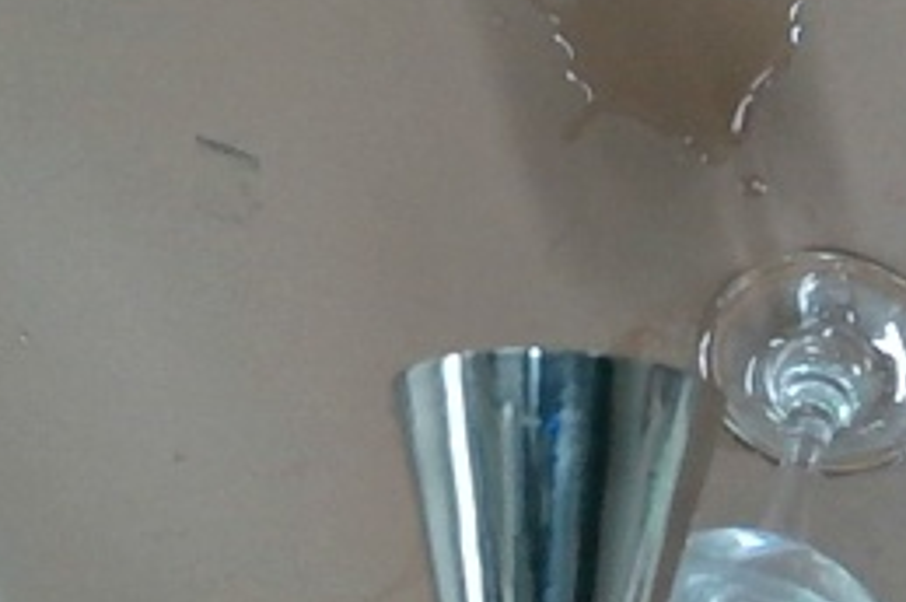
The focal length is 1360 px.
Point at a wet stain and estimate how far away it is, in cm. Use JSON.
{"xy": [683, 61], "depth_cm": 33.6}
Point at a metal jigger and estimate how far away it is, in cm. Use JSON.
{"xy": [550, 551], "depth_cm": 15.1}
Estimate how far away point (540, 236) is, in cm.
37.3
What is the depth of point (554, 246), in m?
0.373
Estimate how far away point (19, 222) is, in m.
0.419
